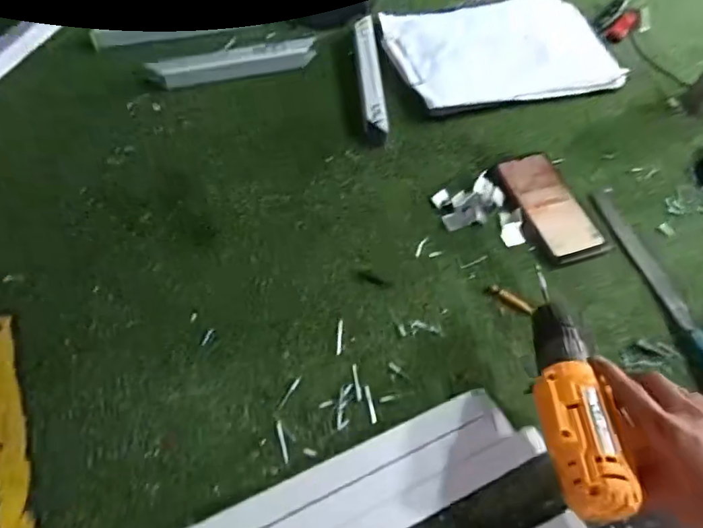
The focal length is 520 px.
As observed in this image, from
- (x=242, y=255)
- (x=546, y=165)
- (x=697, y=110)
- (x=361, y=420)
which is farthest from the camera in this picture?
(x=697, y=110)

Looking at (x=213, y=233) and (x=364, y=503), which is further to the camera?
(x=213, y=233)

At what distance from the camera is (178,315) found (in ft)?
1.799

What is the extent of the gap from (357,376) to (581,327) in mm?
256

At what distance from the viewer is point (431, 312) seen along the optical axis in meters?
0.571

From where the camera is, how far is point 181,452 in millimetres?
484

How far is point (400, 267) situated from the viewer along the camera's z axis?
0.598m

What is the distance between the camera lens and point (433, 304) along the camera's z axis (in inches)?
22.70

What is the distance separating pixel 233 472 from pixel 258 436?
3.8 centimetres

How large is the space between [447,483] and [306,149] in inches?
17.21

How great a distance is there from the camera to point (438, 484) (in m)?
0.462

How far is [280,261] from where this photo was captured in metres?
0.597

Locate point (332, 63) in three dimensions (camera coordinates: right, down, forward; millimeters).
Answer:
(-28, -304, 788)

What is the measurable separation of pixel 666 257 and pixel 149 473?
2.004ft

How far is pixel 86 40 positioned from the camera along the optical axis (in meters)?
0.754

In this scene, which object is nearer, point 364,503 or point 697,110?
point 364,503

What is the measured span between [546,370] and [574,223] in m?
0.265

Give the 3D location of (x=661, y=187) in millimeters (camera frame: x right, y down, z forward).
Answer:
(402, -99, 671)

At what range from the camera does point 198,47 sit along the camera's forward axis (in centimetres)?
80.7

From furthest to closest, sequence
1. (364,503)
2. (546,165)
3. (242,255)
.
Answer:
(546,165)
(242,255)
(364,503)

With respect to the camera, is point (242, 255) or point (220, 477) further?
point (242, 255)

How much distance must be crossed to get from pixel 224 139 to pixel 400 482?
47.1cm

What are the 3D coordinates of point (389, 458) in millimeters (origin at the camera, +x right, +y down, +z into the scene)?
(34, 176, 468)
